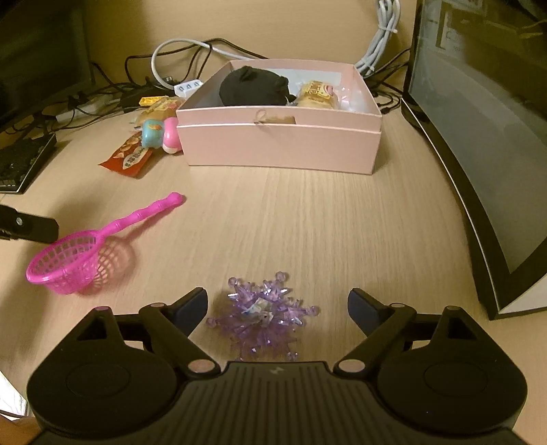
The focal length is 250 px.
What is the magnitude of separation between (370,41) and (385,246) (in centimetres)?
36.7

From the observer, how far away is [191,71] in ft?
1.34

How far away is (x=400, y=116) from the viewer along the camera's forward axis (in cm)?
33.1

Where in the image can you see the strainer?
(79,260)

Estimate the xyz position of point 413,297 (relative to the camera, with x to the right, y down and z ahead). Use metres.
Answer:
(0.100, 0.050, 0.162)

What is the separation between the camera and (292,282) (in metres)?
0.17

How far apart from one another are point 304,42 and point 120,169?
0.35 m

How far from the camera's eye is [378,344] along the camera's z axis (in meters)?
0.07

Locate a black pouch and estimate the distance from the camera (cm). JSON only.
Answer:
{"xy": [253, 86], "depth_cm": 27.1}

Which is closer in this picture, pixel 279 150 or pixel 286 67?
pixel 279 150

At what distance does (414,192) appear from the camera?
226 mm

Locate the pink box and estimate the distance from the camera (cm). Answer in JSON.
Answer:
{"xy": [280, 144], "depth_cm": 22.6}

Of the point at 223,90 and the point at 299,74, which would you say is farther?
the point at 299,74

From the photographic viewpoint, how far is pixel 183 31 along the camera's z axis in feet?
1.12

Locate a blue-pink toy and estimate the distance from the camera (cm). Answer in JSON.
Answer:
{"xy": [161, 135], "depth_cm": 24.9}

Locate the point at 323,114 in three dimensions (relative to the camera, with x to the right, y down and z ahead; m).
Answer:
(0.040, -0.098, 0.200)

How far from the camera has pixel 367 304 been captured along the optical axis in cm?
10.8

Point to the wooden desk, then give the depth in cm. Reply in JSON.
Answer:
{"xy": [308, 219], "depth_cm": 20.8}

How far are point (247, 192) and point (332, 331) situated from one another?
140 mm

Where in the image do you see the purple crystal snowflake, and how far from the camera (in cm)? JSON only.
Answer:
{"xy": [263, 318], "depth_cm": 15.8}

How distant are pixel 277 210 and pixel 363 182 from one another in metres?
0.09

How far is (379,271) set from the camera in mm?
177

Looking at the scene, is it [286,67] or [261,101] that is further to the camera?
[286,67]
